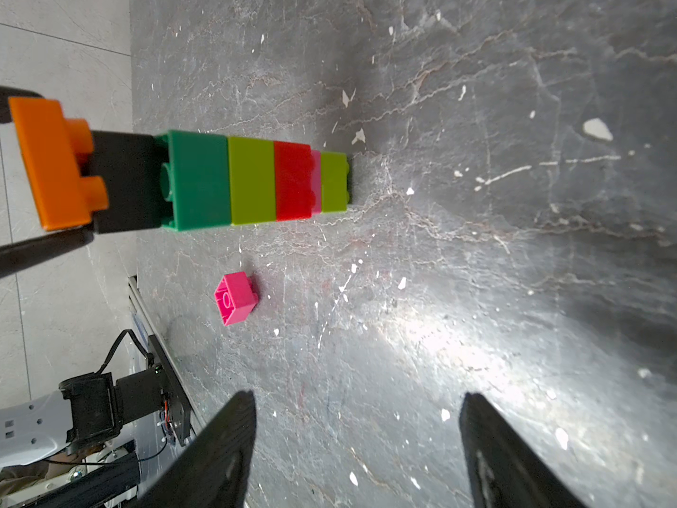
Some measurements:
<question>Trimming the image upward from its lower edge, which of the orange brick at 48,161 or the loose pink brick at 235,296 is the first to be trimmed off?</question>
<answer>the loose pink brick</answer>
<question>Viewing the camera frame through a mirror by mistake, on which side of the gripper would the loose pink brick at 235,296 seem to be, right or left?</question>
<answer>right</answer>
